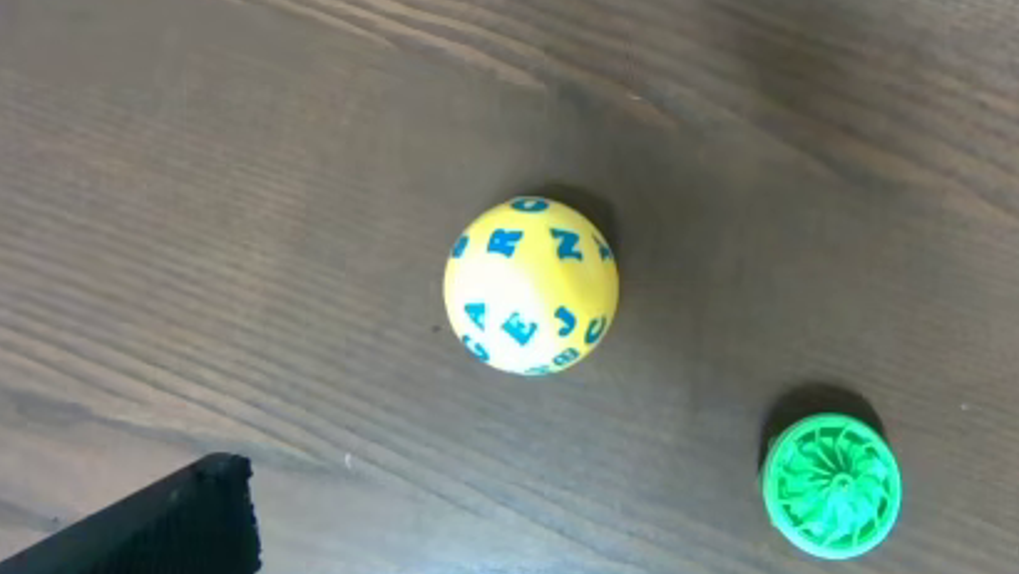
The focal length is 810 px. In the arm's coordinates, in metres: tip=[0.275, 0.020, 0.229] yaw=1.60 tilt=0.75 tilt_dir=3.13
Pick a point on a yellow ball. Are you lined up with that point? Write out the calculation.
Yellow ball: at (533, 267)
Where the gripper would land if it went straight down: (602, 472)
Gap right in the image: about -0.026 m
Gap up in the image: about 0.069 m
Image right, in the arm's axes = (cos(yaw), sin(yaw)) = (cos(1.60), sin(1.60)) = (-0.029, 1.000)
Image up, in the arm's axes = (-sin(yaw), cos(yaw)) = (-1.000, -0.029)
Move = gap right * image right + gap up * image up = -0.026 * (-0.029, 1.000) + 0.069 * (-1.000, -0.029) = (-0.068, -0.028) m
Target = tip + move = (0.275, 0.020) + (-0.068, -0.028) = (0.207, -0.008) m
Length of the move = sqrt((-0.068)^2 + (-0.028)^2) = 0.074 m
Lined up (within 0.02 m)? 0.074 >= 0.02, so no
